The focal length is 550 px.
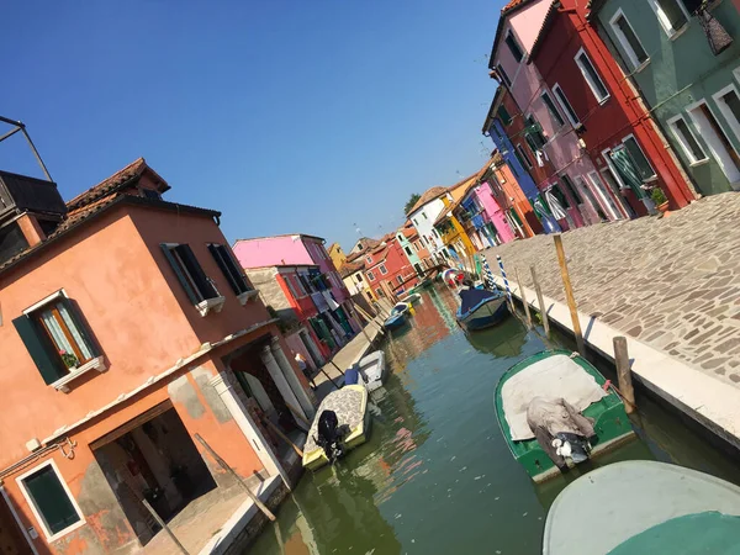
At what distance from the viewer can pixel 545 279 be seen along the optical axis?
19.3 metres

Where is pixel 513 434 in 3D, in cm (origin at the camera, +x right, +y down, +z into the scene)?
(224, 245, 862)

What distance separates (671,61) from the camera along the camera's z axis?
1451 cm

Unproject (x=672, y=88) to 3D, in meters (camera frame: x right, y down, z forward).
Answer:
(8.22, -5.14, 15.02)

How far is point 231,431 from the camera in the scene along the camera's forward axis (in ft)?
40.5

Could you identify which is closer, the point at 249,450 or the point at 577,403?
the point at 577,403

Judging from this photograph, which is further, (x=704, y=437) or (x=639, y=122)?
(x=639, y=122)

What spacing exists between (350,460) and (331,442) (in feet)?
2.82

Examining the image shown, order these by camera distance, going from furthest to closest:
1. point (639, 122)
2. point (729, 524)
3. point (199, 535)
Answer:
point (639, 122)
point (199, 535)
point (729, 524)

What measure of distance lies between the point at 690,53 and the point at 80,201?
679 inches

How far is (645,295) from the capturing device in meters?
10.8

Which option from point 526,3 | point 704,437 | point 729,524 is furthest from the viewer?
point 526,3

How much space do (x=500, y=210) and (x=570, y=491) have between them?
39190mm

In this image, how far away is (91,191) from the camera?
17062 millimetres

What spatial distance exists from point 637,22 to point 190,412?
15261 millimetres

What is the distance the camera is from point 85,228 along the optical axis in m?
12.2

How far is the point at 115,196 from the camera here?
12180mm

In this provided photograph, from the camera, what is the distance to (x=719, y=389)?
6160mm

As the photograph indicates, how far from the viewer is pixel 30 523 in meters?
12.4

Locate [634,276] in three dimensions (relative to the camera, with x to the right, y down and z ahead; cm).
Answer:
(598, -1, 1250)

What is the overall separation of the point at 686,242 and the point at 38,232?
1512cm

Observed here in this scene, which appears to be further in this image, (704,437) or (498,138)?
(498,138)

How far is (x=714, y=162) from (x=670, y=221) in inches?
78.3
